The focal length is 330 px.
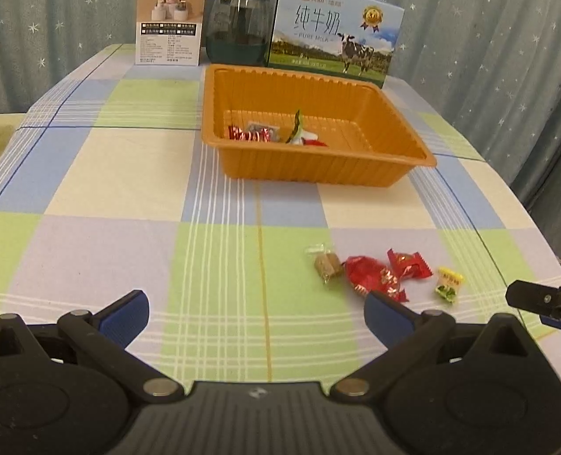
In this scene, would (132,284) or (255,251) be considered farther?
(255,251)

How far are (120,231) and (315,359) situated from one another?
0.675 feet

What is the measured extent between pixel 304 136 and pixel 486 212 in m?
0.300

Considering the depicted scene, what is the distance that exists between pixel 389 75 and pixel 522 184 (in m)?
0.927

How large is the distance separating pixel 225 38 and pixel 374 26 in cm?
31.7

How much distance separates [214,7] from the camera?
1.747 feet

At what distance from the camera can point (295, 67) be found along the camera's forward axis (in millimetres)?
637

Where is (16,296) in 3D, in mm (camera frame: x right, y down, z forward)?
(-219, 62, 205)

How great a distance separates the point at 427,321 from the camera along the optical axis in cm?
9.1

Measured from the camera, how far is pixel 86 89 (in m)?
0.461

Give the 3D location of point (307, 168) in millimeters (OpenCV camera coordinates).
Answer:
(30, -65, 359)

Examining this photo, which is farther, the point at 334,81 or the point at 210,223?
the point at 334,81

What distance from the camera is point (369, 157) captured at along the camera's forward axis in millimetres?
338

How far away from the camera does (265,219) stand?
0.330 metres

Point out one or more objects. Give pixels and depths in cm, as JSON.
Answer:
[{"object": "orange tray", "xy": [324, 169], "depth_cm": 36.2}]

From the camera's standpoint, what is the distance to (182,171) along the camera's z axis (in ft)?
1.175

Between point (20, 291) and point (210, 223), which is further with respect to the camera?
point (210, 223)

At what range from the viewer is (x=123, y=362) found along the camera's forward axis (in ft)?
0.217
